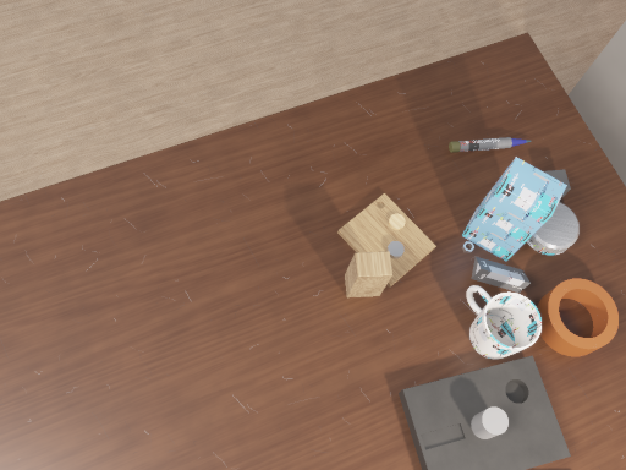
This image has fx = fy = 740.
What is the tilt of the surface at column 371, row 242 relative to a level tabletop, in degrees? Approx. 0 deg.
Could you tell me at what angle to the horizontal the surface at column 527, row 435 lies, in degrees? Approx. 0 deg.
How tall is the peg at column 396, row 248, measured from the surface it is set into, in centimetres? Approx. 1.1 cm.
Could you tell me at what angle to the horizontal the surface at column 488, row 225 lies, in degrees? Approx. 90 deg.
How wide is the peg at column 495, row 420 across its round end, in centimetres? Approx. 3.7 cm.
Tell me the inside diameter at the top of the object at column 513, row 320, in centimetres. Approx. 7.8 cm.
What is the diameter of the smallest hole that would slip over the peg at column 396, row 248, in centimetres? Approx. 2.6 cm.
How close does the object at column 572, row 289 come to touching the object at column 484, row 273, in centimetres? Approx. 3.3 cm.
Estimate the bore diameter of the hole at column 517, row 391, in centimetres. Approx. 3.5 cm.
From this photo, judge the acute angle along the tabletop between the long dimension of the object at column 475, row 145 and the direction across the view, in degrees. Approx. 8 deg.
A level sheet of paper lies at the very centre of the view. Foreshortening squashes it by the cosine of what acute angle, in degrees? Approx. 23 deg.
